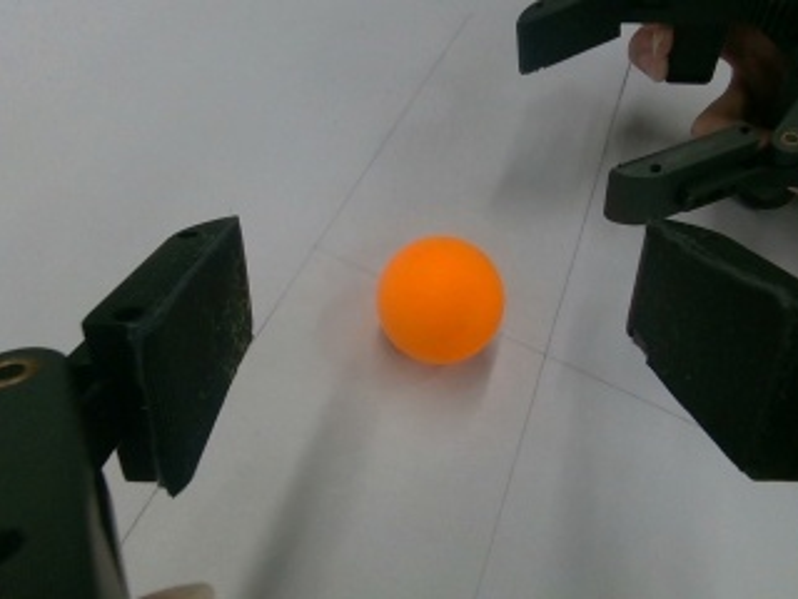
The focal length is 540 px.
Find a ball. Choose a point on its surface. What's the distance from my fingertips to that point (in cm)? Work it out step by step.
Where the fingertips would meet: pixel (429, 276), depth ≈ 10.8 cm
Ball: pixel (440, 300), depth ≈ 15.5 cm
Forward = object depth - fingertip depth = 15.5 - 10.8 = 4.7 cm
Right of the fingertips ≈ 0.5 cm
Down from the fingertips ≈ 0.5 cm
Straight-line distance = √(forward² + right² + down²) = √(4.7² + 0.5² + 0.5²) = 4.8 cm
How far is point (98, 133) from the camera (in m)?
0.206
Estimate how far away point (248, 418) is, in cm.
16.2
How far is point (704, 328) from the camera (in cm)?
8.9
